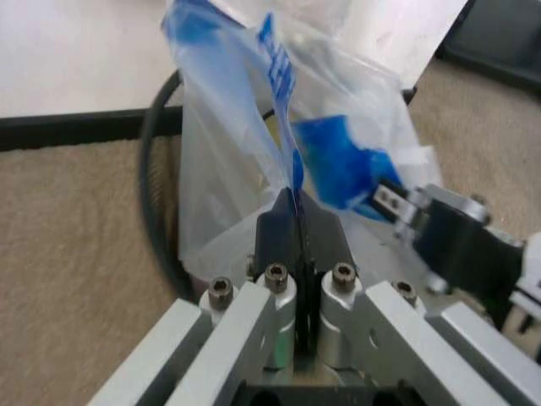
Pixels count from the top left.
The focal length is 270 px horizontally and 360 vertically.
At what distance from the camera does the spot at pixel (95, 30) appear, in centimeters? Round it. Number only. 36
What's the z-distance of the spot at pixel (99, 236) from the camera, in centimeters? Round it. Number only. 42
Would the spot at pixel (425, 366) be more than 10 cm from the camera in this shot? No.
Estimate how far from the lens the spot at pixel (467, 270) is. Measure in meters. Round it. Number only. 0.14
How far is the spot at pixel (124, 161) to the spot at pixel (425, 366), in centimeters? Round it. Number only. 52
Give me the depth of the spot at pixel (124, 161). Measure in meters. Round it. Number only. 0.48
